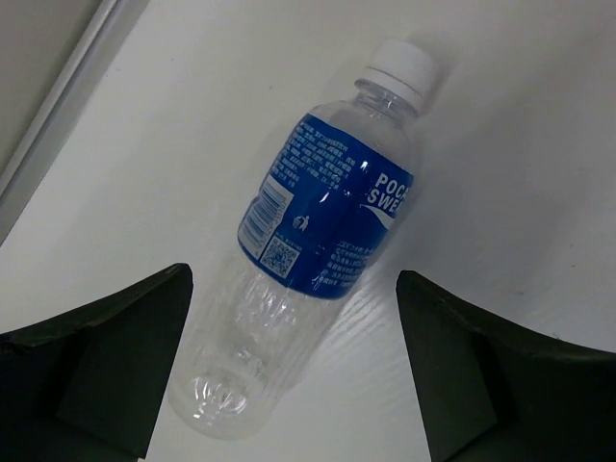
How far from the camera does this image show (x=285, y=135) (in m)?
0.220

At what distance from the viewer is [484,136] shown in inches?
7.20

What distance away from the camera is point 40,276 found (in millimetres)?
309

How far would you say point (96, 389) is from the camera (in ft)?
0.281

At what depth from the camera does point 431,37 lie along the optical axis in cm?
18.6

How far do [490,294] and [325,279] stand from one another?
0.089 metres

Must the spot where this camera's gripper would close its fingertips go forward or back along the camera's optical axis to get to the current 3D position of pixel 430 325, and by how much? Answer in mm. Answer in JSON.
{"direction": "back", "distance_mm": 39}

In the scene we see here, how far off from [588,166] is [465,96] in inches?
2.50

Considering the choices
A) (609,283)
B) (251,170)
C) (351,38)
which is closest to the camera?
(609,283)

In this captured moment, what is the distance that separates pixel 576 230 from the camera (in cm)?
17.4

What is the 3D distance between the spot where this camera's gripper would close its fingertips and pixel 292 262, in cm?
1.0

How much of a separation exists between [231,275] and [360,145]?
0.133m

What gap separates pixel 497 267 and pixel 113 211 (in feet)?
0.829

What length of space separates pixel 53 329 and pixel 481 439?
0.095 m

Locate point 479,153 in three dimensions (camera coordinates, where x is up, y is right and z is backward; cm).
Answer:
(4.0, 8.4, -18.4)

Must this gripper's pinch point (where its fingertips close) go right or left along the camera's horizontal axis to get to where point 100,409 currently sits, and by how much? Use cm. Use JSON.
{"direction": "left", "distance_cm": 4.3}

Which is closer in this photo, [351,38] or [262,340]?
[351,38]

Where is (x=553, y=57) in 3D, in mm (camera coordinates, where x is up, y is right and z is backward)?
(80, 112, -170)

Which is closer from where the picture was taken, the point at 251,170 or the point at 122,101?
the point at 251,170

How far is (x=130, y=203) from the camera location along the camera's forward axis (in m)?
0.266

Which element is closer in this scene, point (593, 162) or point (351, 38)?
point (593, 162)

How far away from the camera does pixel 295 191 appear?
15.4 centimetres

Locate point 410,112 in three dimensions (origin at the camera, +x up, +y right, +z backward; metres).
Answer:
(0.053, 0.044, -0.162)

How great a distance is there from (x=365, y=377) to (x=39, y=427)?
0.176 meters

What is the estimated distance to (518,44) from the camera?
174mm

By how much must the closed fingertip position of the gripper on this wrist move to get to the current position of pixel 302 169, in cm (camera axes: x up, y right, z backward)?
(4.3, 0.4, -0.4)

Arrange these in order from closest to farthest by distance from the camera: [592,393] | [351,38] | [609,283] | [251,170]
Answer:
[592,393], [609,283], [351,38], [251,170]
